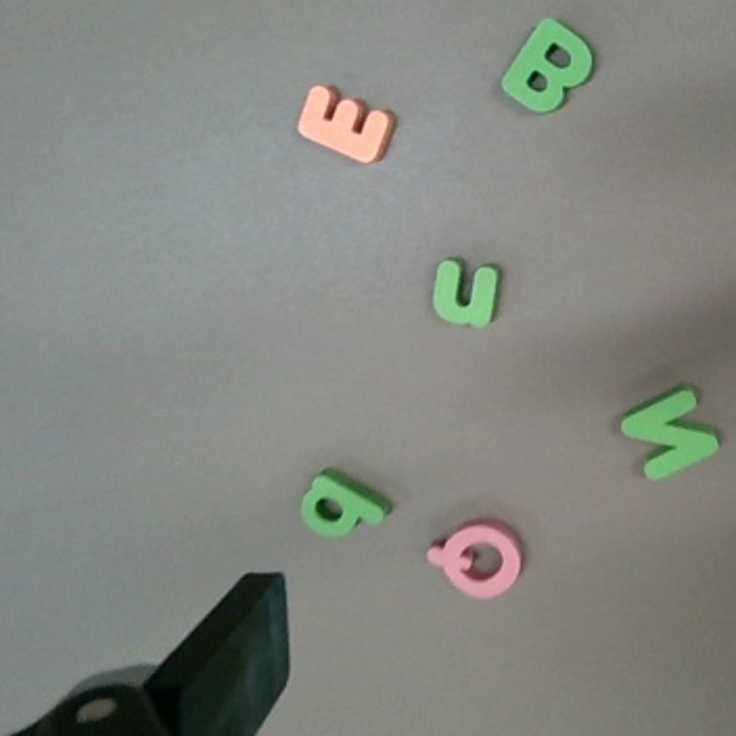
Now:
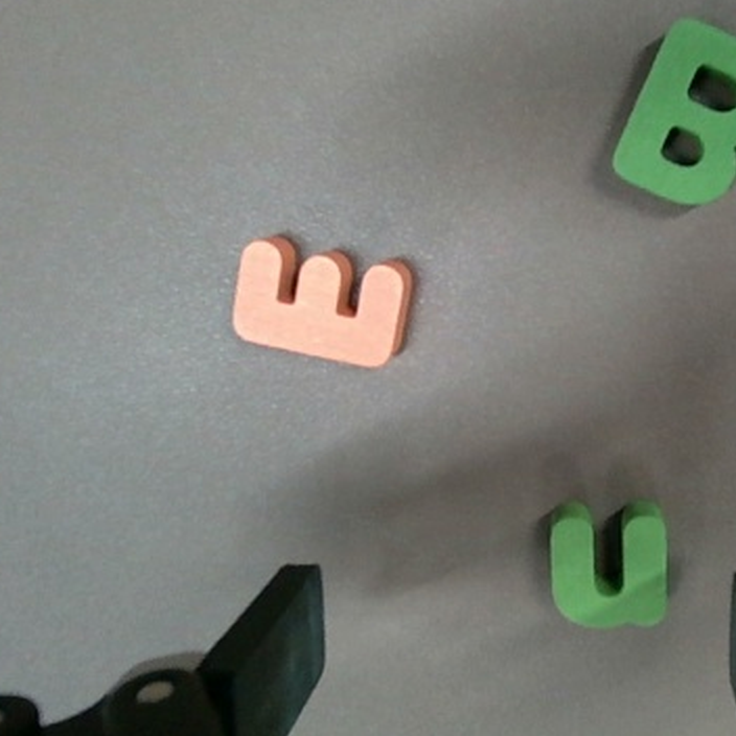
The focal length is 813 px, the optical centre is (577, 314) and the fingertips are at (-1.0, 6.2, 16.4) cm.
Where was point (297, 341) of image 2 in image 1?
[329, 141]
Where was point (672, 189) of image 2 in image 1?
[528, 101]
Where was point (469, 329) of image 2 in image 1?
[416, 154]
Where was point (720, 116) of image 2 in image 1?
[558, 70]
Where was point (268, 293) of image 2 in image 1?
[319, 114]
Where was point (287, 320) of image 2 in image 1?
[326, 129]
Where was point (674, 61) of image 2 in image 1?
[540, 38]
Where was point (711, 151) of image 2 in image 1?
[551, 86]
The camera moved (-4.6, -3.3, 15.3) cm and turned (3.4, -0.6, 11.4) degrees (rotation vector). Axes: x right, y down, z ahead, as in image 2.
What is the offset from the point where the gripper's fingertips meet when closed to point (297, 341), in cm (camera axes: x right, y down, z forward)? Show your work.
In image 1: (329, 141)
Lens distortion: small
Without the rotation = (329, 141) rotated by (-3.4, 0.6, -11.4) degrees = (316, 242)
Parallax in y = 242 - 341 = -99 px
Pixels from centre = 242 - 314 = -72 px
Depth = (focal length * move down - pixels from centre * move ahead) / parallax = (813 * (-3.3) - (-72) * 15.3) / (-99) = (-2682.9 - (-1101.6)) / (-99) = -1581.3 / (-99) = 16.0 cm
Right of the camera = (x - centre x) * depth / focal length = (297 - 577) * 16.0 / 813 = -5.5 cm
Down from the camera = (y - centre y) * depth / focal length = (341 - 314) * 16.0 / 813 = 0.5 cm
From the fingertips = (right, down, depth) - fingertips = (-5.5, 0.5, 16.0) - (-1.0, 6.2, 16.4) = (-4.5, -5.7, -0.4) cm
Between the fingers? no
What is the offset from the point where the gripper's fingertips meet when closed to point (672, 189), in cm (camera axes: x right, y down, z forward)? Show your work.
In image 1: (528, 101)
Lens distortion: small
Without the rotation = (528, 101) rotated by (-3.4, 0.6, -11.4) degrees = (501, 164)
Parallax in x = 501 - 672 = -171 px
Pixels from centre = 501 - 577 = -76 px
Depth = (focal length * move right - pixels from centre * move ahead) / parallax = (813 * (-4.6) - (-76) * 15.3) / (-171) = (-3739.8 - (-1162.8)) / (-171) = -2577 / (-171) = 15.1 cm
Right of the camera = (x - centre x) * depth / focal length = (672 - 577) * 15.1 / 813 = 1.8 cm
Down from the camera = (y - centre y) * depth / focal length = (189 - 314) * 15.1 / 813 = -2.3 cm
From the fingertips = (right, down, depth) - fingertips = (1.8, -2.3, 15.1) - (-1.0, 6.2, 16.4) = (2.8, -8.5, -1.3) cm
Between the fingers? no
